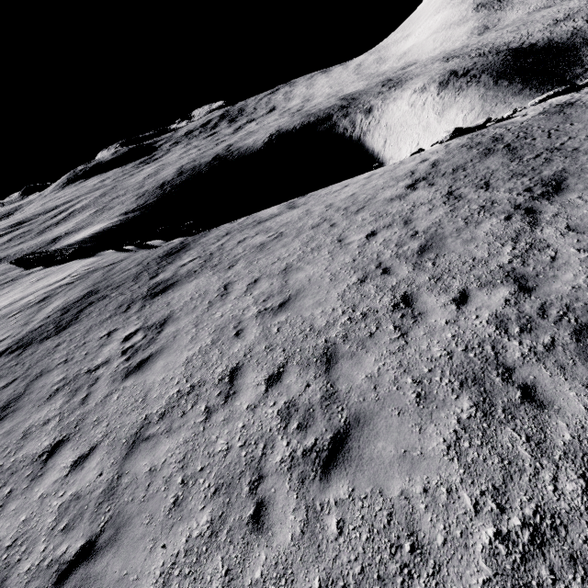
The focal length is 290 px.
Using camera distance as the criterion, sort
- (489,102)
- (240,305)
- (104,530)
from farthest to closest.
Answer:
(489,102) → (240,305) → (104,530)

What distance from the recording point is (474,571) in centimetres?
298

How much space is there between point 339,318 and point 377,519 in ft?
12.6

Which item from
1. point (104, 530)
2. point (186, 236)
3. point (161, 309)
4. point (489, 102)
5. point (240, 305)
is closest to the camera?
point (104, 530)

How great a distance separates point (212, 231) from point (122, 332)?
7.76 metres

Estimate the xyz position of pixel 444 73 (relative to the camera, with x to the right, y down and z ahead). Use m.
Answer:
(37.84, -55.66, 74.06)

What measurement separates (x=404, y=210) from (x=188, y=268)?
8623mm

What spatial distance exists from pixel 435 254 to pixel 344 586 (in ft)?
22.2

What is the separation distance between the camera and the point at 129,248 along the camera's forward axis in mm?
20984

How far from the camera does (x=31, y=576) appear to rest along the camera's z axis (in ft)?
14.2

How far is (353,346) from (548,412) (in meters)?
3.00

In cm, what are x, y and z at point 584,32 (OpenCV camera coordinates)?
(6534, -5873, 6606)

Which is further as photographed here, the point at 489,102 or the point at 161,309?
the point at 489,102

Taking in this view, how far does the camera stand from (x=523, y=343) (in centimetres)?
480

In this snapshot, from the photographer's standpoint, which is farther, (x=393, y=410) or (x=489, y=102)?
(x=489, y=102)

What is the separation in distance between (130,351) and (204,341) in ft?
8.20

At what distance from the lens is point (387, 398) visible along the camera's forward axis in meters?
4.79

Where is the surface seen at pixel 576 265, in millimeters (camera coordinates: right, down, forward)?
(5510, -547, 5734)

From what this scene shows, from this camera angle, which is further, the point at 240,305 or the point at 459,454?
the point at 240,305

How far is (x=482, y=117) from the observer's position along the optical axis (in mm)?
57625

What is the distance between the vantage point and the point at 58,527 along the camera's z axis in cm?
481

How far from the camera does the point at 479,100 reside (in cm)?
6081

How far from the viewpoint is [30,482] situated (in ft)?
18.9
